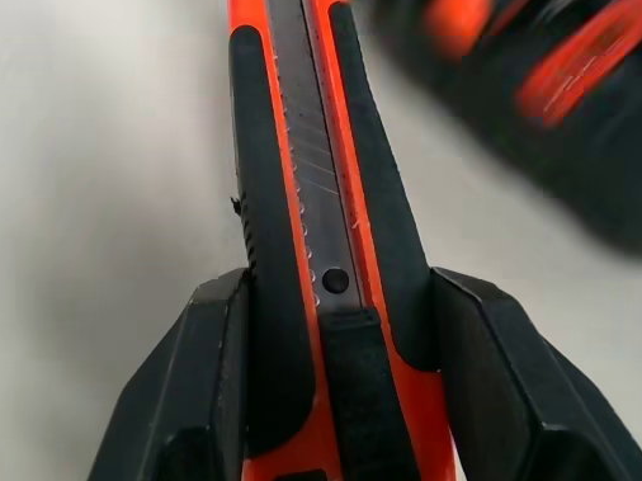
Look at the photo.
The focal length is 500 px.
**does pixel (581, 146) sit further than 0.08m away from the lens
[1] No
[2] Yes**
2

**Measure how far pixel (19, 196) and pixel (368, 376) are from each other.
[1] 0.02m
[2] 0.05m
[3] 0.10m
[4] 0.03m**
3

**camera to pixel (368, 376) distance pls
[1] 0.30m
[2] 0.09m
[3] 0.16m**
2

